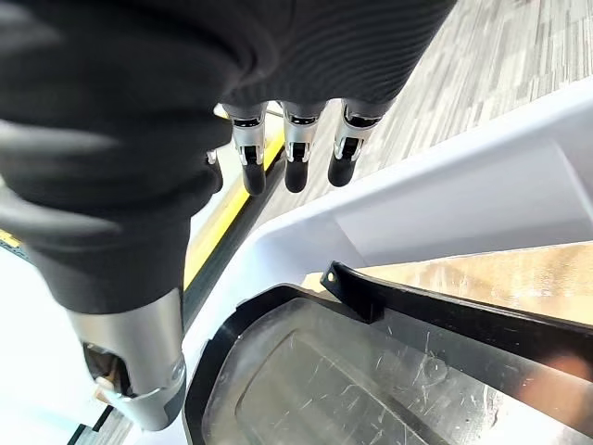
The z-distance from the camera to the spot at pixel [453, 148] is 18 cm.
The spot at pixel [69, 305] appears at a camera distance of 6 cm.
The distance between the lens and the spot at pixel [340, 49] is 7 cm.
The straight-line distance between the spot at pixel [453, 148] and the spot at pixel [498, 323] is 11 cm.
